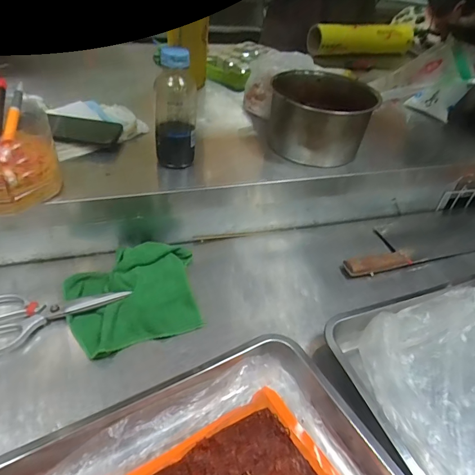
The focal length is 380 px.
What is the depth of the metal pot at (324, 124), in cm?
70.7
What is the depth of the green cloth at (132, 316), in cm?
56.5
